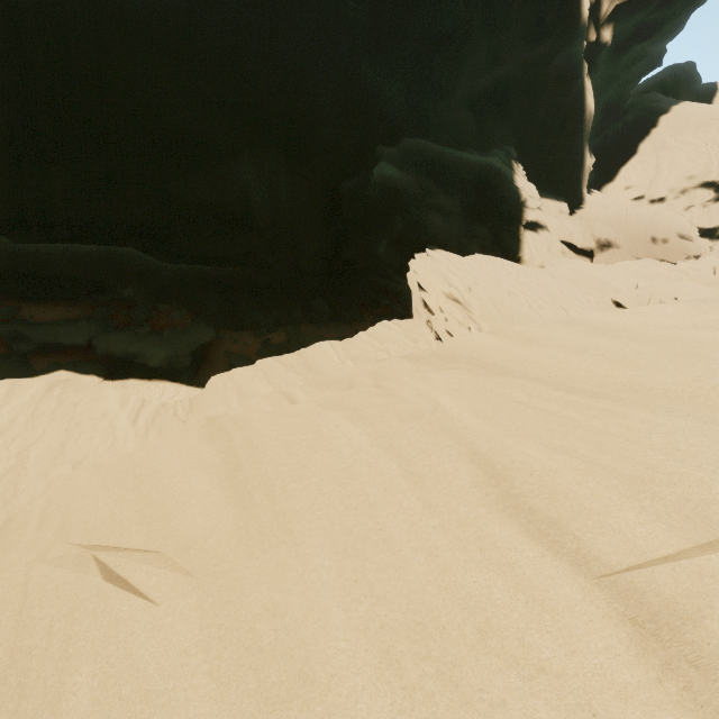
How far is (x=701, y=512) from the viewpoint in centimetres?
209

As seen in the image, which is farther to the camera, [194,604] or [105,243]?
[105,243]

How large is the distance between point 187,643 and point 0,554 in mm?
4103

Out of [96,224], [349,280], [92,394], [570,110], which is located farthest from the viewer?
[570,110]

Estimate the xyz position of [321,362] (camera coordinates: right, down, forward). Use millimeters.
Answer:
(-1353, 101, 12922)

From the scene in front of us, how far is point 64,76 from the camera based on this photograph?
1452 cm

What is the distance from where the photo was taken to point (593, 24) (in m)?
30.6

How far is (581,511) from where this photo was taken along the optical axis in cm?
229

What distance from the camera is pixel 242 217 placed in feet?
62.5

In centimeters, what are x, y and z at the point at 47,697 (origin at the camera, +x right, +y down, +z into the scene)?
(-214, 231, 246)

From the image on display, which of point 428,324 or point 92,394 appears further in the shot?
point 428,324

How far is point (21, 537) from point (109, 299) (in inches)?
757

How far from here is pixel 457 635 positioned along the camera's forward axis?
7.02ft

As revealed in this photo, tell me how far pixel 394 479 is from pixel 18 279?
24.6m

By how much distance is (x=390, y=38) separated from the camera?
70.7 ft

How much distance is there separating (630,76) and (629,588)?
62223 millimetres

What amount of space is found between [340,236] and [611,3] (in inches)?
1233

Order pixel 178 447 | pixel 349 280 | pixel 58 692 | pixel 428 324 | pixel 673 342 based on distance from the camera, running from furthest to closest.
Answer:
pixel 349 280
pixel 428 324
pixel 178 447
pixel 673 342
pixel 58 692

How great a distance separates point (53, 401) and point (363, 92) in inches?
921

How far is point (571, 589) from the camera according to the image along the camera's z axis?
2010mm

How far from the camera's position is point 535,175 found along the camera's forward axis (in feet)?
116

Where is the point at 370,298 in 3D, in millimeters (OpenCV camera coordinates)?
(848, -4867, 28578)
